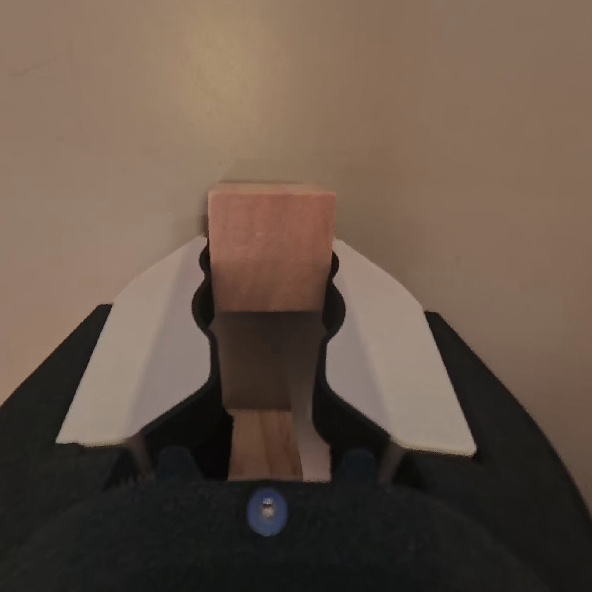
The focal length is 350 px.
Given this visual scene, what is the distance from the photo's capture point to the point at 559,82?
140mm

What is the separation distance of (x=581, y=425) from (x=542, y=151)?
0.502ft

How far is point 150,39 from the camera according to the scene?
113mm

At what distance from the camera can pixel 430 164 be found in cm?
14.4

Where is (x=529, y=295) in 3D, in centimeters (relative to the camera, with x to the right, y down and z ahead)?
(10.8, -0.1, 17.5)

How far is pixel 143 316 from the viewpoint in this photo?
86mm

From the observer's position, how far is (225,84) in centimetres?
12.2

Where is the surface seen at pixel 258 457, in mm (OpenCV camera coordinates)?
(-17, 66, 151)

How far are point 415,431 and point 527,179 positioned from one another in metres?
0.136

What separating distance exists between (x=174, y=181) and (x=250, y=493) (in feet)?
0.378

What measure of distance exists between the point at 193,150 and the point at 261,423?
0.125 meters

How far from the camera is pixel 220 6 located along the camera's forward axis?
11.2 centimetres

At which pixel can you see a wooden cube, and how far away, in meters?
(270, 249), 0.108 meters

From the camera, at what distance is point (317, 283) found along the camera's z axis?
11.4 cm

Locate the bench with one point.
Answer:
(79, 77)

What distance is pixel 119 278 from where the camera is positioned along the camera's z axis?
143 millimetres

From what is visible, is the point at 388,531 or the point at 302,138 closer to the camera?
the point at 388,531
